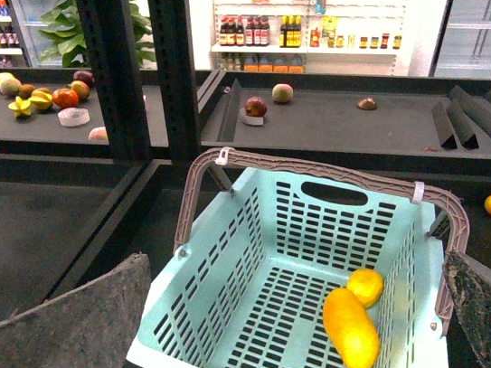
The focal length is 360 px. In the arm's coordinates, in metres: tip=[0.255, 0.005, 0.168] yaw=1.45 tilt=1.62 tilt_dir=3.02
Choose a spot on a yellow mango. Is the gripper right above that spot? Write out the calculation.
Yellow mango: pixel (350, 331)
Going straight down, the gripper lands: below the image
Gap right in the image ≈ 0.130 m
Gap up in the image ≈ 0.268 m
Image right, in the arm's axes = (cos(yaw), sin(yaw)) = (cos(1.45), sin(1.45)) = (0.121, 0.993)
Image up, in the arm's axes = (-sin(yaw), cos(yaw)) = (-0.993, 0.121)
Move = gap right × image right + gap up × image up = 0.130 × (0.121, 0.993) + 0.268 × (-0.993, 0.121) = (-0.250, 0.162) m
Target = tip + move = (0.255, 0.005) + (-0.250, 0.162) = (0.005, 0.167) m
Length of the move = √((-0.250)² + 0.162²) = 0.298 m
Lined up (within 0.02 m)? 0.298 ≥ 0.02, so no
